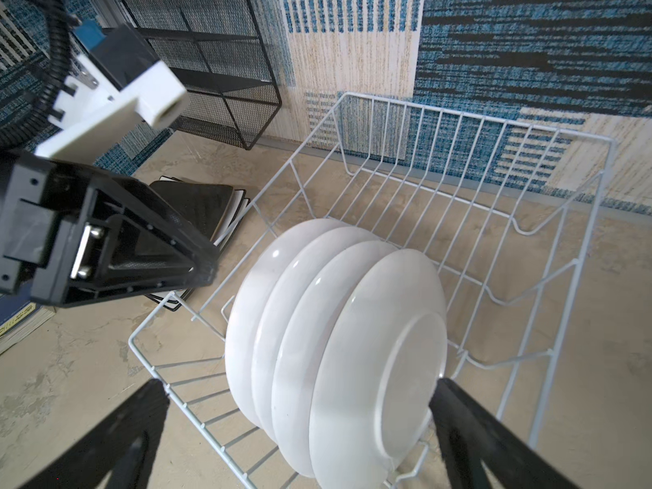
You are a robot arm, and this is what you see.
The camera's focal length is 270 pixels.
Query: Checking: how far is the point at 622,63 from my camera right now, in metres?
Result: About 0.321 m
Query: In this picture, how far from the camera is the point at 485,180, in metres?
Result: About 0.482 m
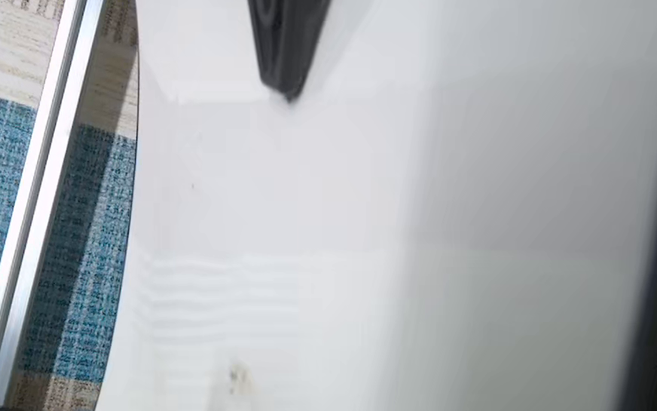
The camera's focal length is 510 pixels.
Query: Checking: how far is the point at 266,108 from my camera right now, in metres?
Result: About 0.112 m
Query: In this picture, how far from the camera is the point at 109,200, in metres?
Result: About 0.435 m
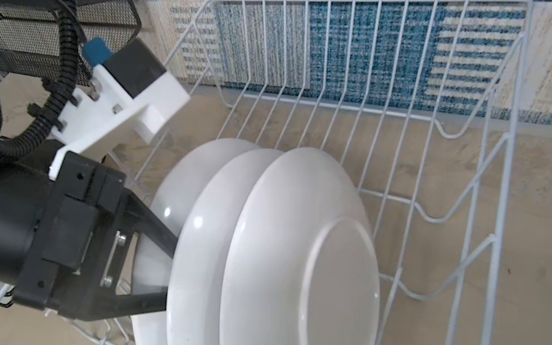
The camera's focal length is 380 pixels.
Query: Checking: how far is the point at 327,314 from my camera right now, in metres?
Result: About 0.222 m
Query: In this picture, how far from the camera is the point at 75,275, in metres?
Result: About 0.154 m
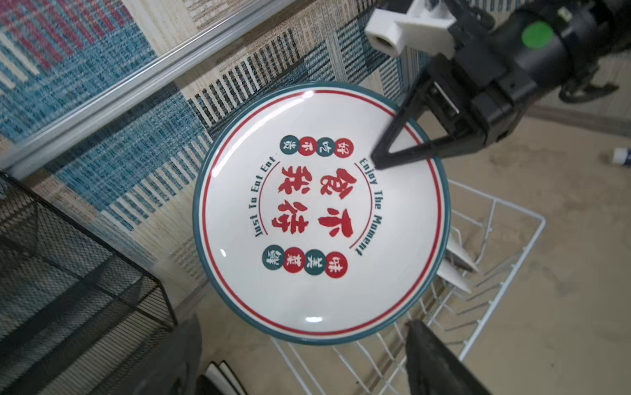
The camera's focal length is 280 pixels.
Query: Checking: how far is the point at 614,265 from my camera right now, in metres?
Result: About 0.404 m
Query: In this picture, how far from the camera is the point at 345,375, in metres?
Result: About 0.418 m
